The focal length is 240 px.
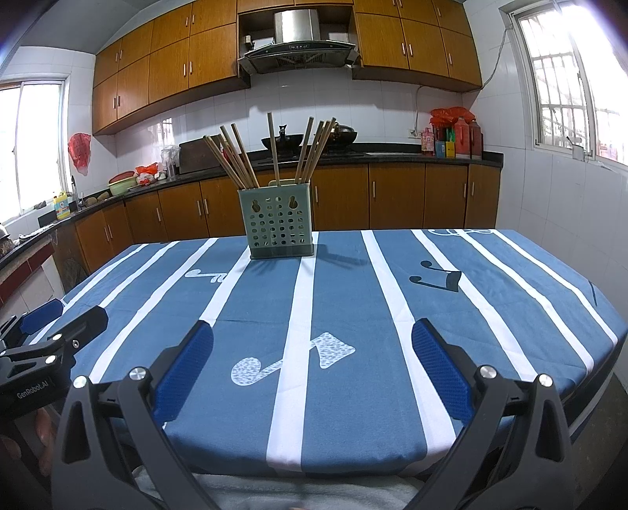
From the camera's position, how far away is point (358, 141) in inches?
74.35

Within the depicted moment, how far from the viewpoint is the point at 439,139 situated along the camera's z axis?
174.9cm

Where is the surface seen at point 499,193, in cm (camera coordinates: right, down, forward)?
(153.7, -51.8, 149.9)

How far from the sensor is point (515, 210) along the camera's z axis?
133.3cm

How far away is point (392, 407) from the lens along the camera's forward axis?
177 mm

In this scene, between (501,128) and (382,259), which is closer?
(382,259)

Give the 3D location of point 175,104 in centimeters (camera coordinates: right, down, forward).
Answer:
(-123.4, -135.8, 158.3)

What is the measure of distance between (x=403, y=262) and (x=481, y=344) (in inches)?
8.88

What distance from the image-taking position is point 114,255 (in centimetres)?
137.4

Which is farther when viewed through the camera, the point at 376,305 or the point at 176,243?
the point at 176,243

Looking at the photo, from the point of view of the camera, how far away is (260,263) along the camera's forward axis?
463mm

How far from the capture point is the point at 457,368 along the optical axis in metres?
0.068

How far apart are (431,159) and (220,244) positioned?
1486 mm

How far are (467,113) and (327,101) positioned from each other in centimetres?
126.6

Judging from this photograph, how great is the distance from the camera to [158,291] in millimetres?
378

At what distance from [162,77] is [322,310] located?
2.169 metres

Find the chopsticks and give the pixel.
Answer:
(239, 156)

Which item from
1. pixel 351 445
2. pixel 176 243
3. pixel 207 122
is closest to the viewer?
pixel 351 445
